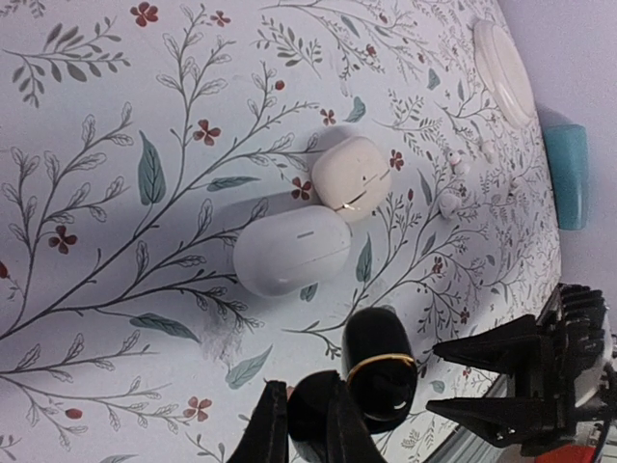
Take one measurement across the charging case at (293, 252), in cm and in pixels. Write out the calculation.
True span: about 3.7 cm
Endpoints: (283, 213), (302, 287)
Apparent span = sqrt((302 - 283)^2 + (287 - 213)^2) = 76 px
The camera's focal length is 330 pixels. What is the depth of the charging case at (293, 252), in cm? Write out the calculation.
Distance = focal length * true span / apparent span = 330 * 3.7 / 76 = 16.1 cm
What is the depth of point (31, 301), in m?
0.104
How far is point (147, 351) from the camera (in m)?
0.132
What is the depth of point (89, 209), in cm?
12.3
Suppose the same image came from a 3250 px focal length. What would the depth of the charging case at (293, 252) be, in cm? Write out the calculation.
Distance = focal length * true span / apparent span = 3250 * 3.7 / 76 = 158.2 cm
